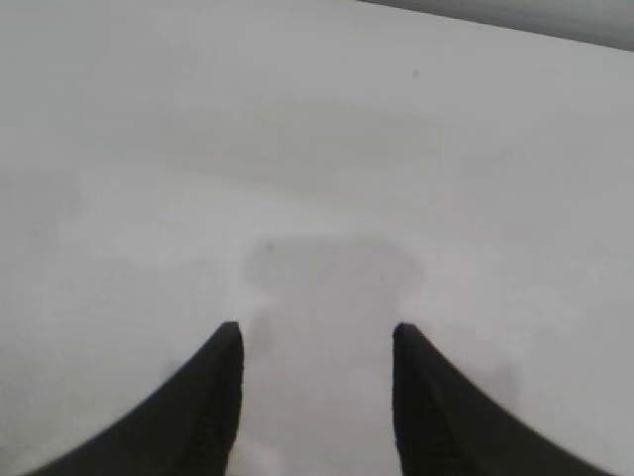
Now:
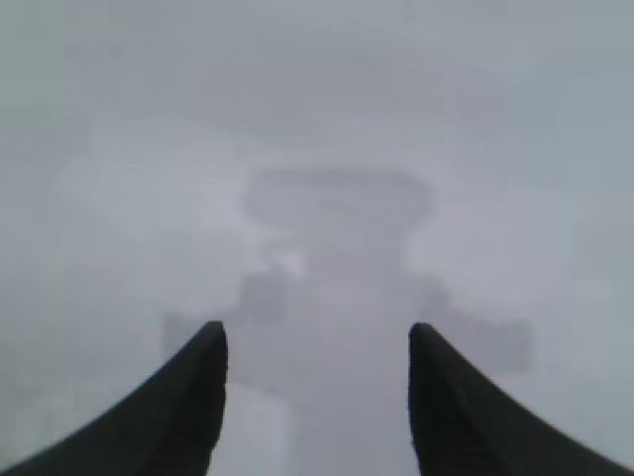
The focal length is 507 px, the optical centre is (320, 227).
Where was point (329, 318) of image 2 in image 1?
[383, 405]
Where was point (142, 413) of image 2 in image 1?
on the gripper
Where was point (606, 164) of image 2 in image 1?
out of view
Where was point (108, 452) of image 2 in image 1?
on the gripper
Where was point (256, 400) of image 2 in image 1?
out of view
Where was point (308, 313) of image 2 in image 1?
[362, 399]
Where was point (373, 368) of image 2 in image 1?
hidden
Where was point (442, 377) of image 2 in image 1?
on the gripper
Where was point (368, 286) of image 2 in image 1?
hidden
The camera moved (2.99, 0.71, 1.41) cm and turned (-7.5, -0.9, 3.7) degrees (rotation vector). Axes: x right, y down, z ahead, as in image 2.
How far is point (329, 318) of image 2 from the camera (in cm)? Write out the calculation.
Same point in image 1: (383, 405)
Lens distortion: small
Corrected for the turn = (383, 405) rotated by (7.5, 0.9, -3.7) degrees = (398, 329)
Parallax in x = 398 − 329 = 69 px
Pixels from centre = 398 − 320 = 78 px
Depth = (focal length × move right − pixels from centre × move ahead) ÷ parallax = (507 × 2.99 − 78 × 1.41) ÷ 69 = (1515.93 − 109.98) ÷ 69 = 1405.95 ÷ 69 = 20.4 cm
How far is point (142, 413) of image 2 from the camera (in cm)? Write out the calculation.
Same point in image 1: it moves with the camera, so can't triangulate
Depth ≈ 8.1 cm
